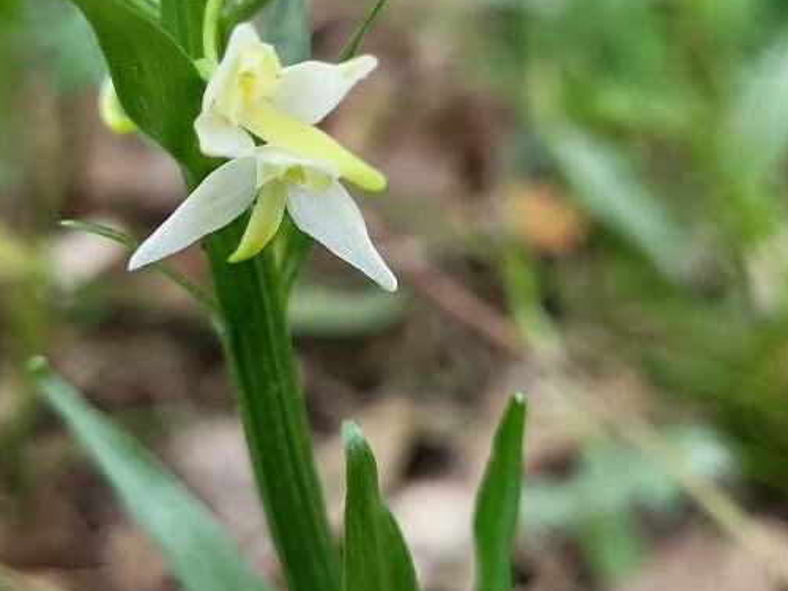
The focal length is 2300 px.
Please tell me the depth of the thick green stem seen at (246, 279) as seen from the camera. 0.184 m.
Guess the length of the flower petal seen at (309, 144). 0.012 m.
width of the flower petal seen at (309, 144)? 0.002 m.
